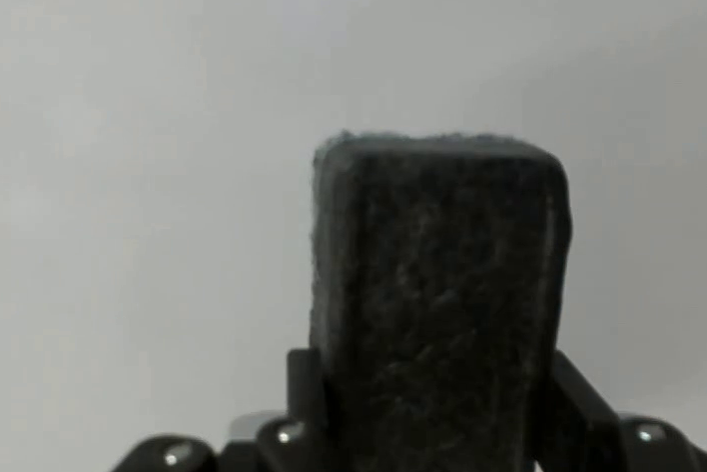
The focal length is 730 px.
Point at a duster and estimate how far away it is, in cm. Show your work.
Pixel: (441, 251)
Endpoints: (310, 340), (554, 346)
Size in pixels = √((554 - 310)² + (346 - 340)²) = 244 px
True size ≈ 5.2 cm
Depth = focal length · true size / size in pixels = 730 · 5.2 / 244 = 15.6 cm
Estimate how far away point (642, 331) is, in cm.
32.7
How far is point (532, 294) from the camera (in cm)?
15.0
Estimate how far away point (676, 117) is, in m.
0.323
